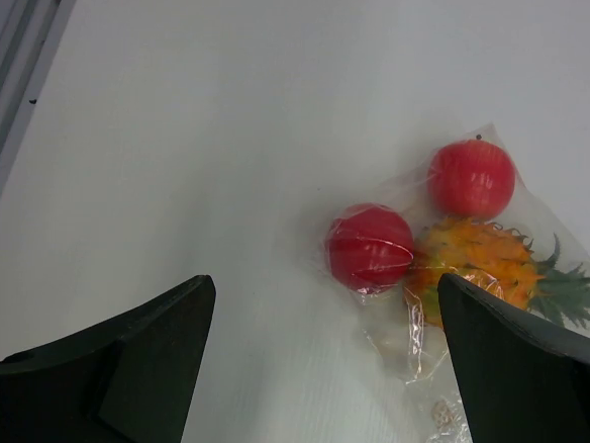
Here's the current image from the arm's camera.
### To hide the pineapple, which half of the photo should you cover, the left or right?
right

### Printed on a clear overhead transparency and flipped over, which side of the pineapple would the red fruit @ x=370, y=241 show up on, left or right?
right

